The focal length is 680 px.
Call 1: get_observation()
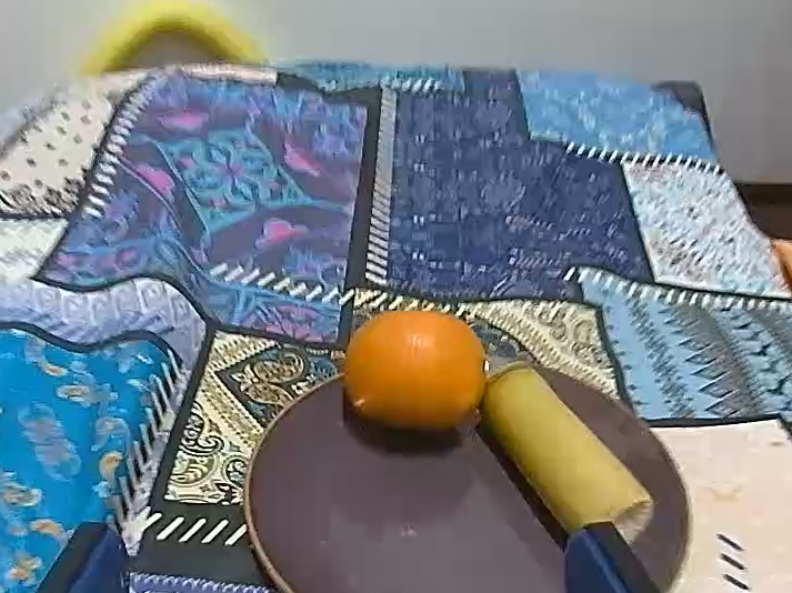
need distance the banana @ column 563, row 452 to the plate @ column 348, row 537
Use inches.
Roughly 3.8 in
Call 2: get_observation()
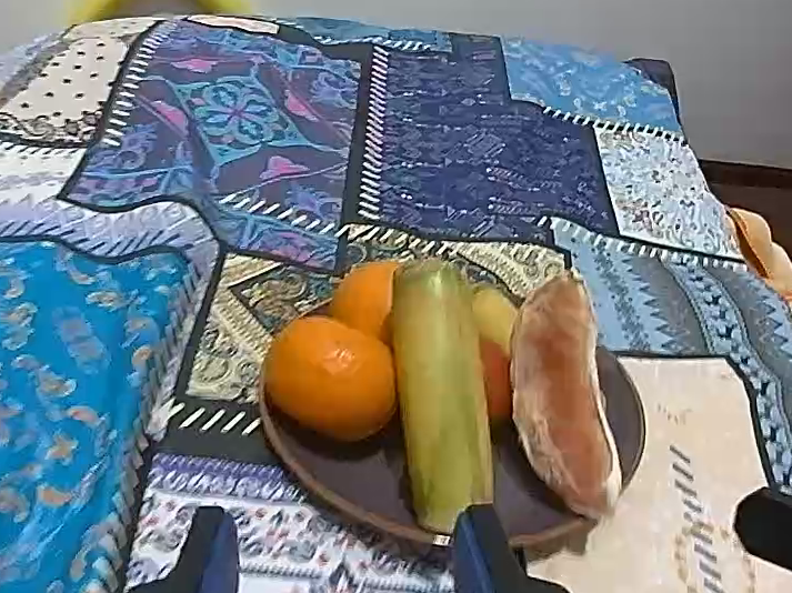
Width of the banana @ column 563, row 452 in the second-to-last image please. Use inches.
Roughly 1.4 in
